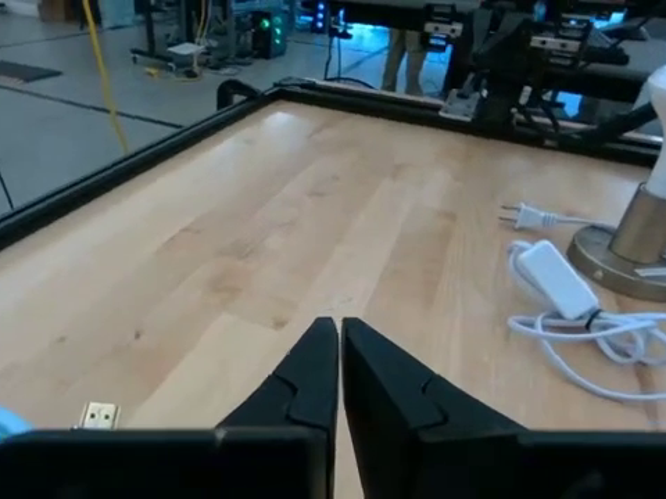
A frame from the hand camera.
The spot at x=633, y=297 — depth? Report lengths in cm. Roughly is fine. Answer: 40 centimetres
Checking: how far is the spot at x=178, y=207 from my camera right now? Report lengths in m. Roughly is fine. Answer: 0.45 metres
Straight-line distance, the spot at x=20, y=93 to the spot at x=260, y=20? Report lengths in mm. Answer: 2221 millimetres
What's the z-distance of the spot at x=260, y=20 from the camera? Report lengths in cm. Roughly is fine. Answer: 426 centimetres
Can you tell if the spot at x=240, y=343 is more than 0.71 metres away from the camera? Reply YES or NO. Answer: NO
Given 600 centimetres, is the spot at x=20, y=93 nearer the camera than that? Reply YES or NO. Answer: YES
